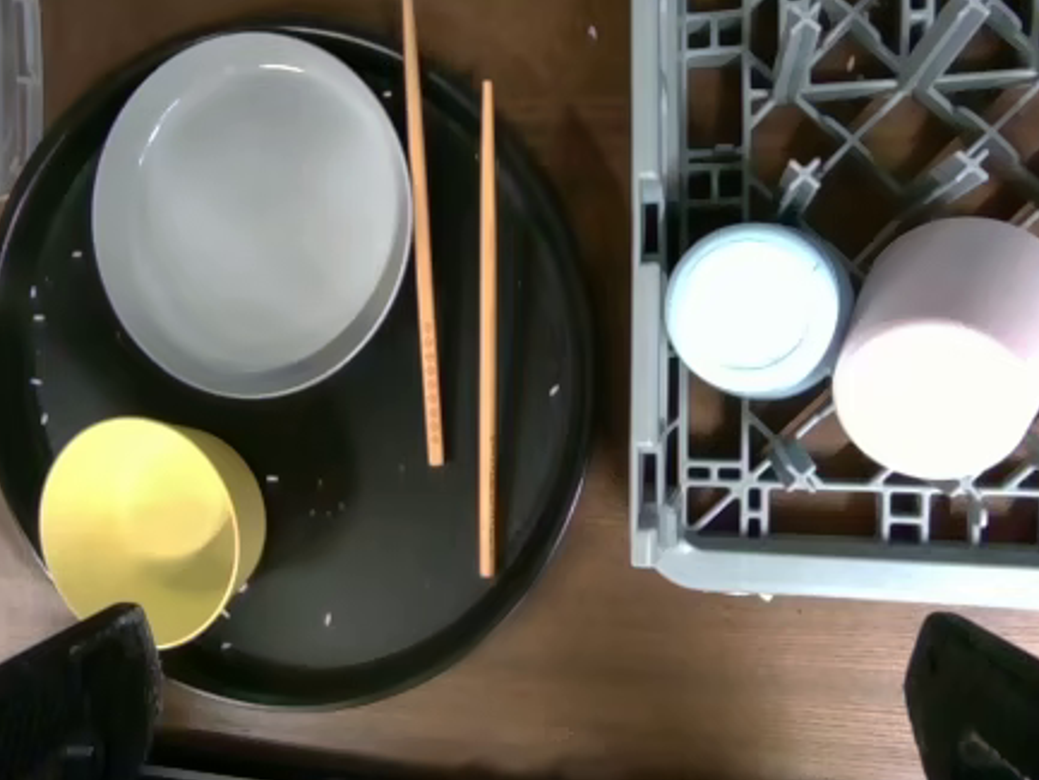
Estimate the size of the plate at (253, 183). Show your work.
True size ≈ 18.9 cm
Edge pixels: (229, 34), (274, 394)
Size in the image = √((274 − 229)² + (394 − 34)²) = 363 px
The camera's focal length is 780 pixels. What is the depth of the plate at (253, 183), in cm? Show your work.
Depth = focal length × true size / size in the image = 780 × 18.9 / 363 = 40.6 cm
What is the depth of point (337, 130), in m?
0.407
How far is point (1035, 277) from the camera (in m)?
0.254
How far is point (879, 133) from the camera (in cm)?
34.7
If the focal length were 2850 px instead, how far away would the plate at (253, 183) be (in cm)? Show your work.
Depth = focal length × true size / size in the image = 2850 × 18.9 / 363 = 148.4 cm
